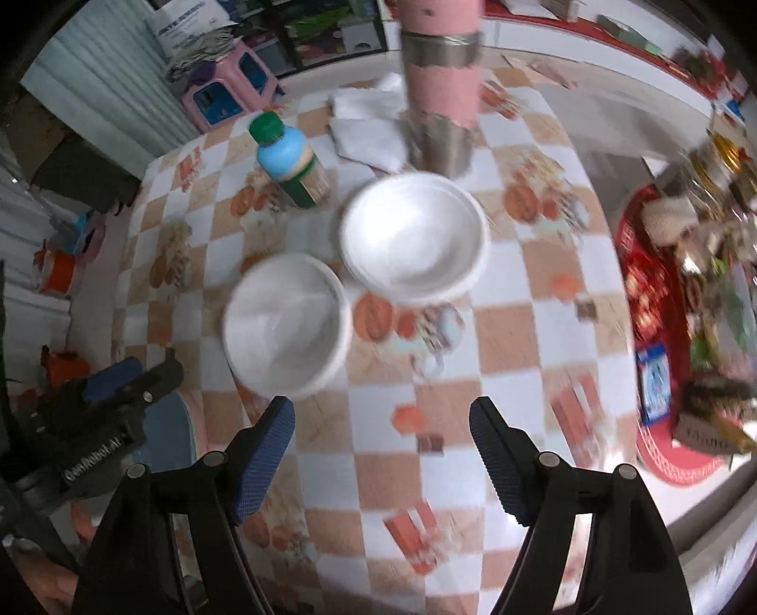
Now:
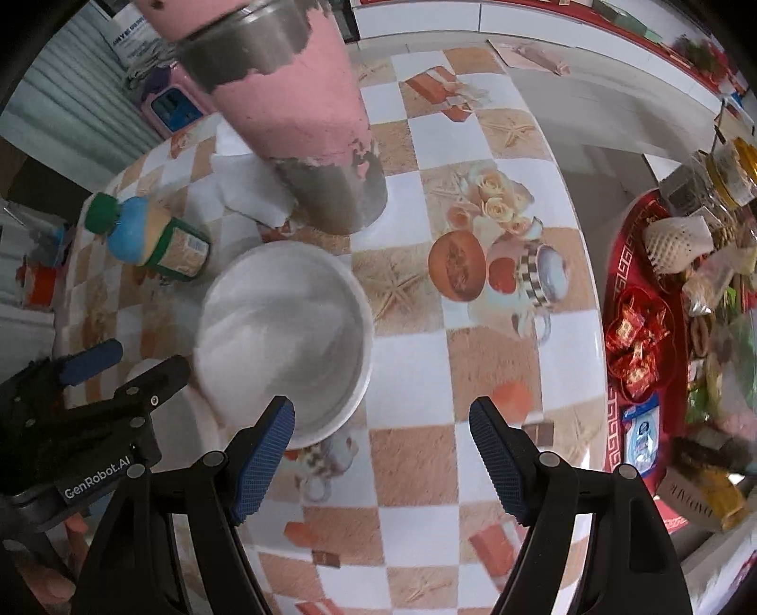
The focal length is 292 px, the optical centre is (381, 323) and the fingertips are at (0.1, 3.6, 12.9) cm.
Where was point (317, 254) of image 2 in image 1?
[446, 181]
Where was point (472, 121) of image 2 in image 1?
[520, 120]
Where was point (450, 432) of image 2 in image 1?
[530, 308]
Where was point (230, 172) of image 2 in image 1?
[353, 131]
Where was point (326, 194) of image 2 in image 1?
[448, 147]
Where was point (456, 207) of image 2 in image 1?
[516, 171]
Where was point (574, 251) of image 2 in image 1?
[592, 202]
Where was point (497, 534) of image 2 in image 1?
[572, 400]
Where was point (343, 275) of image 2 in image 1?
[467, 196]
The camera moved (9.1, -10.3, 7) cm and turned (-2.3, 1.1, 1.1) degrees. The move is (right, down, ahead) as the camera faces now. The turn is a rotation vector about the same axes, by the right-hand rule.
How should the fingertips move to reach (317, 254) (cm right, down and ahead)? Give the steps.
In image 1: (446, 181)
Lens distortion: too large to triangulate
Depth by eye ≈ 17.3 cm
Right of the camera ≈ -3.9 cm
Down from the camera ≈ -4.3 cm
From the fingertips = (right, down, depth) - fingertips = (-3.9, -4.3, 17.3) - (0.1, 3.6, 12.9) = (-4.0, -7.9, 4.4) cm
Is that point where the fingertips would close? no
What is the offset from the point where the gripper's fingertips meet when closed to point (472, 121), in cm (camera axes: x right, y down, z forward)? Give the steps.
In image 1: (520, 120)
Lens distortion: too large to triangulate
Depth by eye ≈ 20.8 cm
Right of the camera ≈ 8.2 cm
Down from the camera ≈ -18.3 cm
From the fingertips = (right, down, depth) - fingertips = (8.2, -18.3, 20.8) - (0.1, 3.6, 12.9) = (8.1, -21.9, 7.9) cm
Is that point where the fingertips would close? no
